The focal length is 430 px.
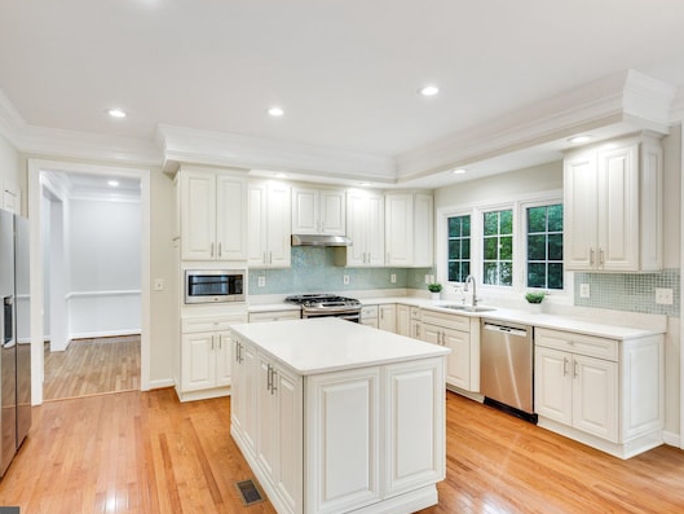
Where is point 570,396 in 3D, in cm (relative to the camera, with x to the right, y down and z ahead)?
(178, 109, 330)

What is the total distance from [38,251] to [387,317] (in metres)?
3.80

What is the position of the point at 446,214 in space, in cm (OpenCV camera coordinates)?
(137, -56, 556)

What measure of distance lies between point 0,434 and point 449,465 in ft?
9.48

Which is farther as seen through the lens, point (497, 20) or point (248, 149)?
point (248, 149)

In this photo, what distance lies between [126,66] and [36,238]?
237 centimetres

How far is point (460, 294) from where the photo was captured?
522cm

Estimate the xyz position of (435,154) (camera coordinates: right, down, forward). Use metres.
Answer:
(1.00, -1.10, 4.58)

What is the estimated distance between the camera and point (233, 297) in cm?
446

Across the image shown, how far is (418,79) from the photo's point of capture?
2.89 metres

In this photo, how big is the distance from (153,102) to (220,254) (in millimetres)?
1584

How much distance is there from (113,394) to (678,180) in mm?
5382

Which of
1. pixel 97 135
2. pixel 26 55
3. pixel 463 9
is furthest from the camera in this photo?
pixel 97 135

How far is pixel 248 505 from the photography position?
7.84 feet

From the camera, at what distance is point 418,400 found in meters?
2.34

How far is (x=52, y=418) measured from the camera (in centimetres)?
373

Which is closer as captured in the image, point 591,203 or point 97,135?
point 591,203

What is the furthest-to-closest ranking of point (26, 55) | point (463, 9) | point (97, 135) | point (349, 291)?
point (349, 291)
point (97, 135)
point (26, 55)
point (463, 9)

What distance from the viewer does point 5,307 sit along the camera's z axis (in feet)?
9.15

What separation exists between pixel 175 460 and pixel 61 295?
15.6 ft

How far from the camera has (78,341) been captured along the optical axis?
711 centimetres

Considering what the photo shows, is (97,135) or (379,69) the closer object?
(379,69)

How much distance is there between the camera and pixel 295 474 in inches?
81.9
